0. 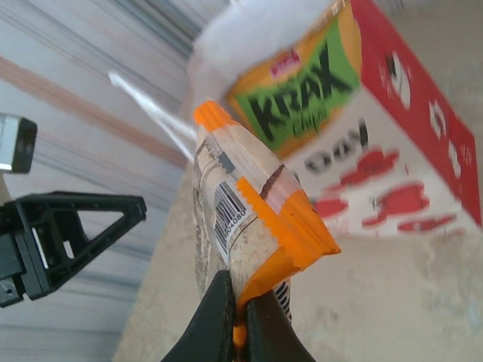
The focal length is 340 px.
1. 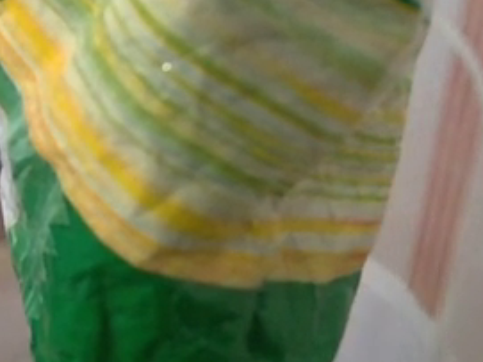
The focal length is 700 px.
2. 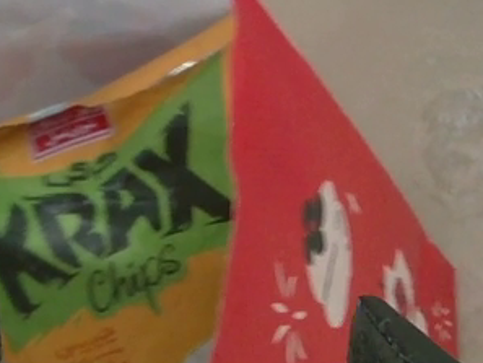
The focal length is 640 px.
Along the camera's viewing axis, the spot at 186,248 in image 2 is 25.0 cm out.
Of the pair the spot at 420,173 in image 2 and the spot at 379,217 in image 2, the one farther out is the spot at 420,173 in image 2.
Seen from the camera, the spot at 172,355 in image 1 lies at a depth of 6.4 cm.
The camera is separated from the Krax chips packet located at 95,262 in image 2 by 25.2 cm.
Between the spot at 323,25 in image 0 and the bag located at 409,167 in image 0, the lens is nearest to the bag located at 409,167 in image 0.
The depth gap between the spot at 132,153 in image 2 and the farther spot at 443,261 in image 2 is 8.2 cm.
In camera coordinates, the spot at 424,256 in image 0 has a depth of 36.8 cm.
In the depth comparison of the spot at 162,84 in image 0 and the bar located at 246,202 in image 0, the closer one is the bar located at 246,202 in image 0.
